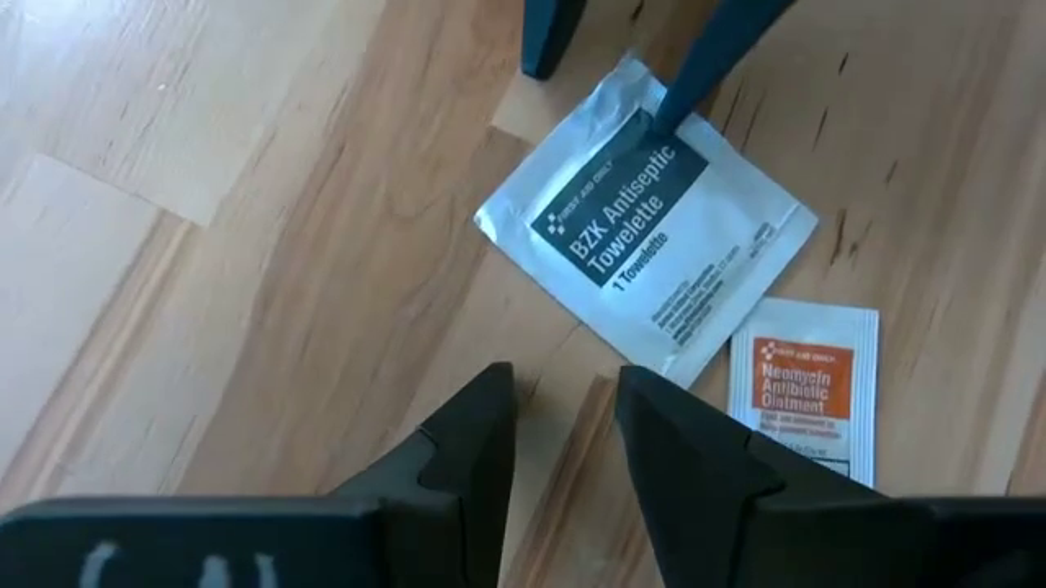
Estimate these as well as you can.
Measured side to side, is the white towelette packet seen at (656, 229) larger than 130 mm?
no
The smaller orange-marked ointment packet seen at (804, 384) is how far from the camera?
approx. 107 mm
